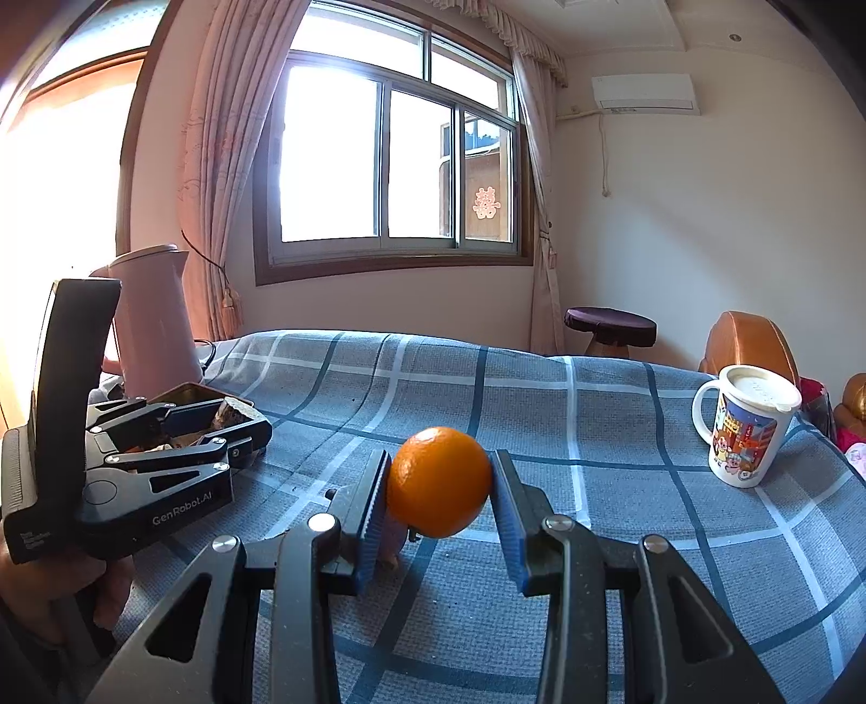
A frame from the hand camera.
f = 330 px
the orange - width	1.3 inches
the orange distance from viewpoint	4.0 inches
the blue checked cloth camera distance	12.5 inches
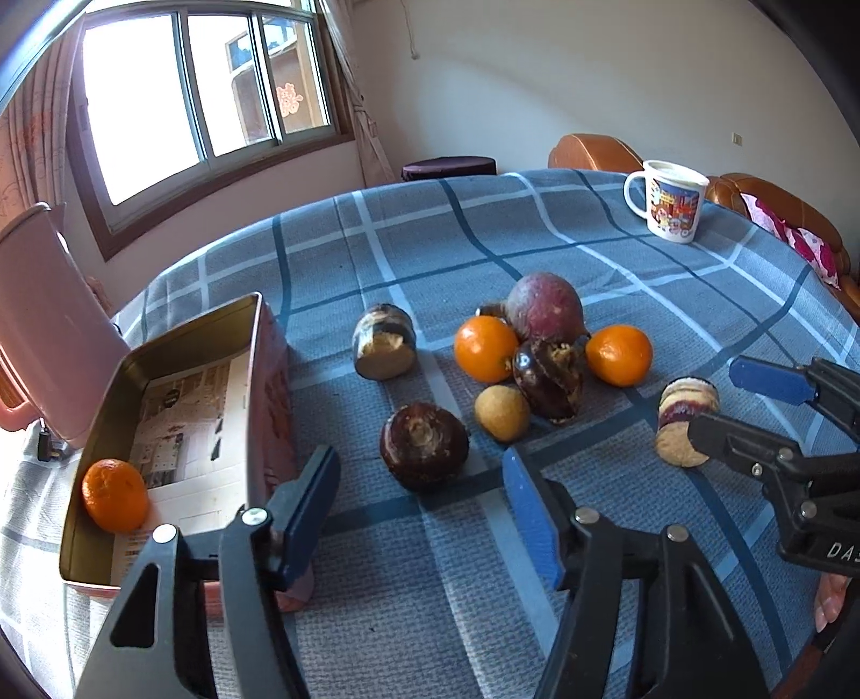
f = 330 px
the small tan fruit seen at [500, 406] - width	1.1 inches
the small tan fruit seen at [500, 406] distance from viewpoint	5.8 inches
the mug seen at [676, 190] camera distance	10.6 inches
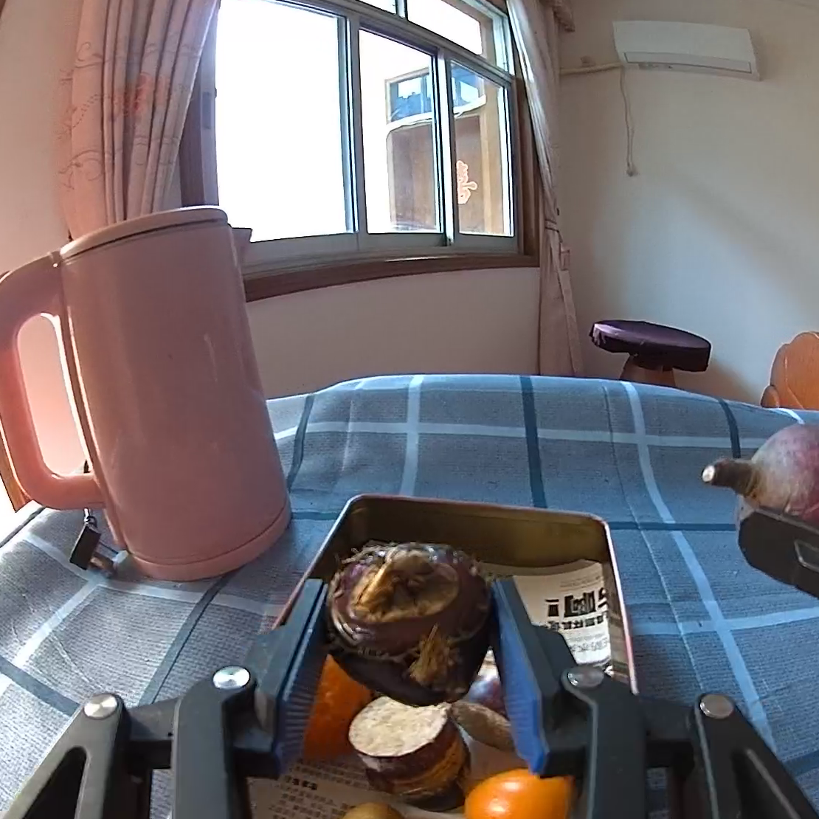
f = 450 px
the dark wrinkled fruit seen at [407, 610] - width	1.5 inches
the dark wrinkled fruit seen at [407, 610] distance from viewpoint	3.9 inches
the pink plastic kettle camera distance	8.1 inches
